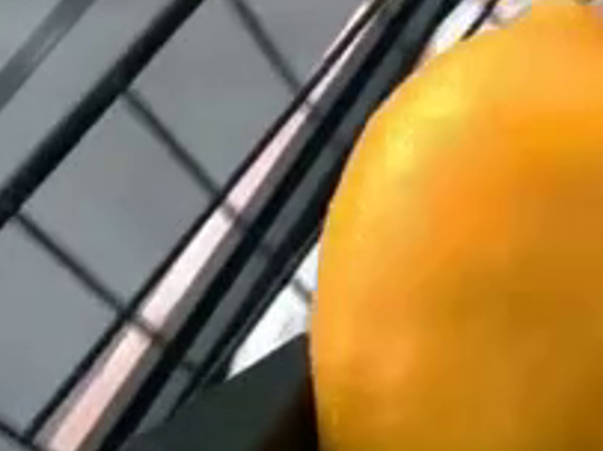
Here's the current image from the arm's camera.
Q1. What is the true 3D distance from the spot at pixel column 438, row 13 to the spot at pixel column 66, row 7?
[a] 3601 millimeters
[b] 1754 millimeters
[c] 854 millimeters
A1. b

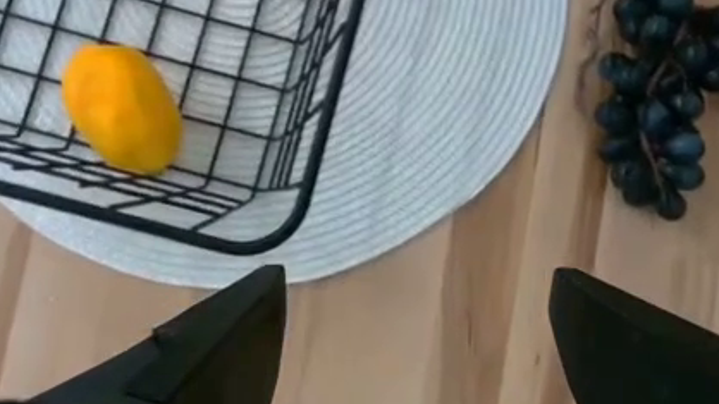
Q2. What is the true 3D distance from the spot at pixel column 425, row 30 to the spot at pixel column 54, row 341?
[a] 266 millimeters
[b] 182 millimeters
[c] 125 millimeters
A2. a

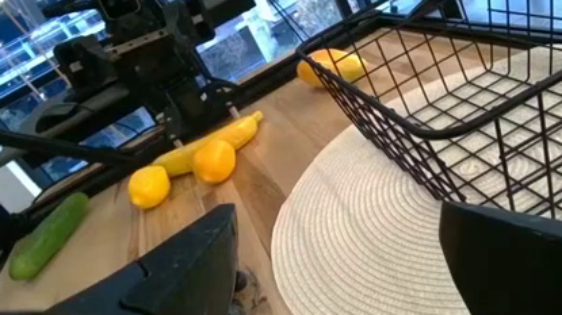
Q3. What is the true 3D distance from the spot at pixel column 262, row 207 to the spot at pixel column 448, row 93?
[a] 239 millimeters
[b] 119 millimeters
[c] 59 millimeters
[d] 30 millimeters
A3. a

